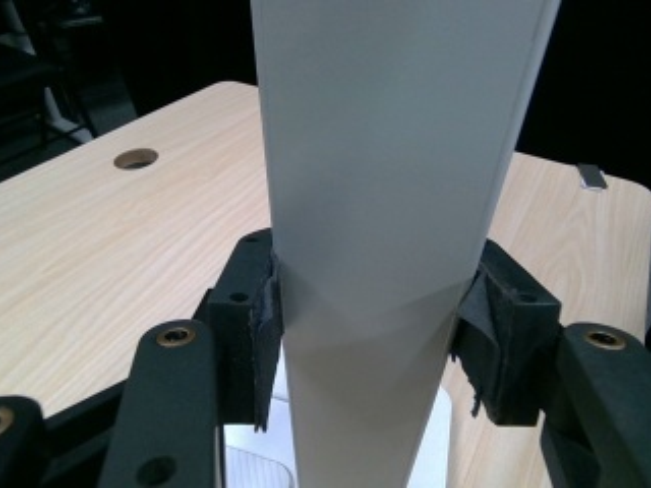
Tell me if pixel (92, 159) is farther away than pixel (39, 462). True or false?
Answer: true
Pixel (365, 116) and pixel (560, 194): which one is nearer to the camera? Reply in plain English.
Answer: Pixel (365, 116) is in front.
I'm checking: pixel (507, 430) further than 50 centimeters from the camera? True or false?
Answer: false
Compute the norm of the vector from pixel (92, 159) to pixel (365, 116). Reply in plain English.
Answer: It's about 52.2 centimeters.
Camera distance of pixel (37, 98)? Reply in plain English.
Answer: Estimated at 186.6 centimeters.
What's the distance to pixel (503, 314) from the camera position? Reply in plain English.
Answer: Roughly 7.6 centimeters from the viewpoint.
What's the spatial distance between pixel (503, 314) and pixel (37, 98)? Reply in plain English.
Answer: That's roughly 227.3 centimeters.
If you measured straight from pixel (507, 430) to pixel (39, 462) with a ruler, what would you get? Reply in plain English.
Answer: About 26.5 centimeters apart.
